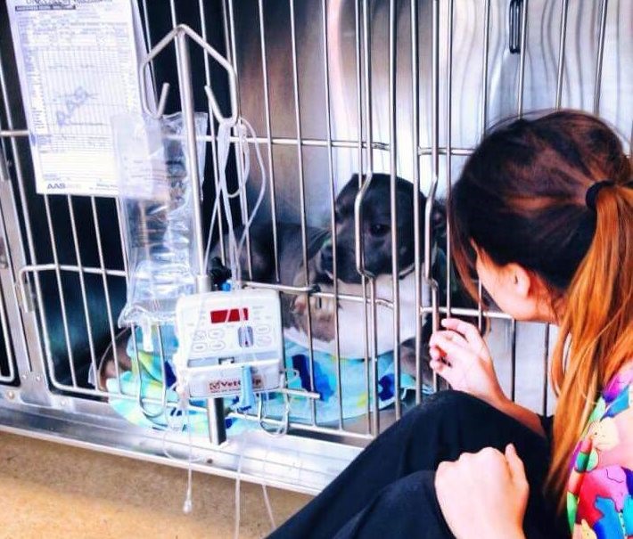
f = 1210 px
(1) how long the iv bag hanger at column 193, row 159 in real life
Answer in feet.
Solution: 1.8ft
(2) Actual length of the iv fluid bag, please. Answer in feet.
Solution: 1.0ft
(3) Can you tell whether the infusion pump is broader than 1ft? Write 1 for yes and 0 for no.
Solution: 0
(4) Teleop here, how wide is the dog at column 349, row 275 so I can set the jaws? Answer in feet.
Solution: 0.9ft
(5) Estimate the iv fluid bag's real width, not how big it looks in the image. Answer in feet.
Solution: 0.4ft
